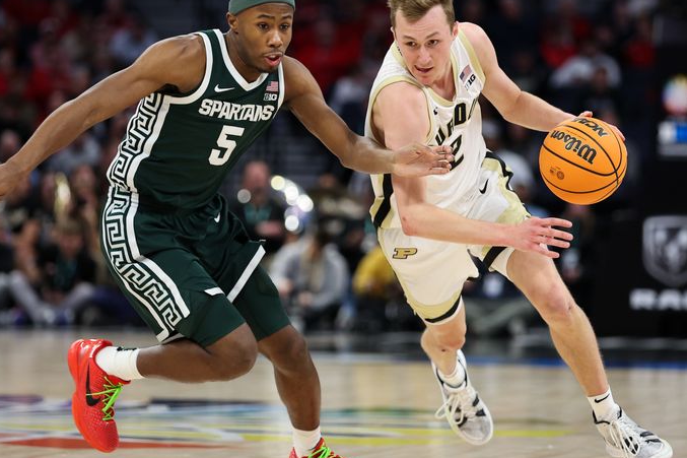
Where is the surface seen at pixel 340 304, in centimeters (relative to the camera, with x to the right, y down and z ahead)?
(-3, 74, 2149)

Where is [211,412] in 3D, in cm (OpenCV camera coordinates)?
(-71, 98, 1164)

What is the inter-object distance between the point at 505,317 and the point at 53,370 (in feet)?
19.3

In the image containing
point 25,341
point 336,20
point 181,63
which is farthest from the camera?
point 336,20

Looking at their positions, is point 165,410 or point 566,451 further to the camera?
point 165,410

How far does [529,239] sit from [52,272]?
51.6 feet

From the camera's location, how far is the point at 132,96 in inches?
312

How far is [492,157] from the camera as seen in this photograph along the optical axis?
9382 millimetres

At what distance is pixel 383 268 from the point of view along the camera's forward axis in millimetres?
20745

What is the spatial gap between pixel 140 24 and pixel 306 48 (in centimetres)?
247

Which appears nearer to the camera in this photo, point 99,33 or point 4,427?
point 4,427

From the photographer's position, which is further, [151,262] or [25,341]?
[25,341]

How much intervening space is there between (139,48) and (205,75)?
1934 cm

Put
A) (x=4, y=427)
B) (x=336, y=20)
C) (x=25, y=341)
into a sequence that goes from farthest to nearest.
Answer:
(x=336, y=20) > (x=25, y=341) > (x=4, y=427)

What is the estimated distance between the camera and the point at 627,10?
25094mm

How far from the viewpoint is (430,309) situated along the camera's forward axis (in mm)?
9509

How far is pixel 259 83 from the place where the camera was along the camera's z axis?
8.31m

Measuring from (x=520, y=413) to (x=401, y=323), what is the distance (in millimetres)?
9698

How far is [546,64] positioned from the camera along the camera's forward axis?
24698 mm

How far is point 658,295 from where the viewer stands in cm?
1844

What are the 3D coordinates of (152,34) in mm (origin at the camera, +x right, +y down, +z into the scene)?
(-2495, -2548, 28394)

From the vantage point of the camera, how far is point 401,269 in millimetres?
9411

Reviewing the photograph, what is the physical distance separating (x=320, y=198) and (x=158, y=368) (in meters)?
14.5
